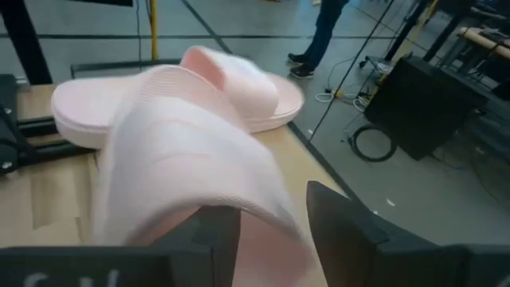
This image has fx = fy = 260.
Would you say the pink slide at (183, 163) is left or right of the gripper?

Left.

